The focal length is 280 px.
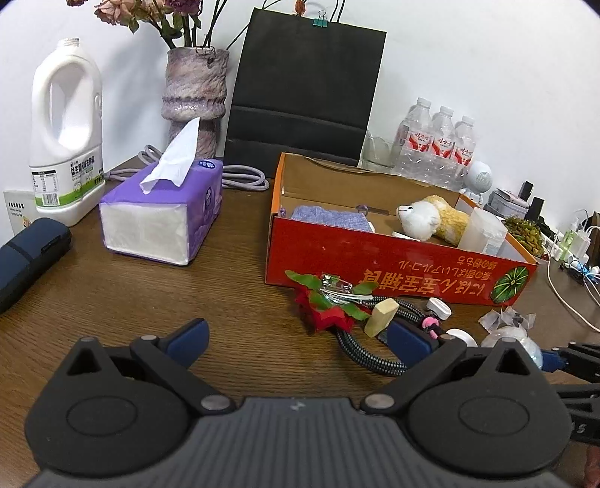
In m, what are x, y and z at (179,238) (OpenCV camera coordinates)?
(-0.109, -0.012, 0.239)

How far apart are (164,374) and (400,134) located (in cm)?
64.8

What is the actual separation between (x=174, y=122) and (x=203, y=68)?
12.3 centimetres

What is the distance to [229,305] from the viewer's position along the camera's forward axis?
230mm

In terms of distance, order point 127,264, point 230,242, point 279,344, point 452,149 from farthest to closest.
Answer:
1. point 452,149
2. point 230,242
3. point 127,264
4. point 279,344

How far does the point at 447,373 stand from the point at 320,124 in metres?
0.485

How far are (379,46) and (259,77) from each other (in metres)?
0.225

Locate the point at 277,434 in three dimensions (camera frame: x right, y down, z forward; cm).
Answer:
(-0.4, 3.7, 4.8)

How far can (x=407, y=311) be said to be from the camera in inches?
9.36

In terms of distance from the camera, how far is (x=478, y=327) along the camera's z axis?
253mm

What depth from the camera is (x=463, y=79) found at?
0.497 metres

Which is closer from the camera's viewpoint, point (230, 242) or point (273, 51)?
point (230, 242)

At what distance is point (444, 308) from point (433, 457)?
25.0cm

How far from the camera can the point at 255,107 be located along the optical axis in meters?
0.456

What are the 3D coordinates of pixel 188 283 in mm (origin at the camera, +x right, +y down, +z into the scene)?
(-101, 29, 241)

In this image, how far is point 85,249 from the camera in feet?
0.806

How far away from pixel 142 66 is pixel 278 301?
0.648 metres

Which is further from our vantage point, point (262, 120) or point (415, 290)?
point (262, 120)

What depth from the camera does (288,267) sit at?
246 mm

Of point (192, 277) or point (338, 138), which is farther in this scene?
point (338, 138)

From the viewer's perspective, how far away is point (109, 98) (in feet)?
1.680

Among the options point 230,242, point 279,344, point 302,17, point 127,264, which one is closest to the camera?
point 279,344

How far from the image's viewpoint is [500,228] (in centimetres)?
29.7
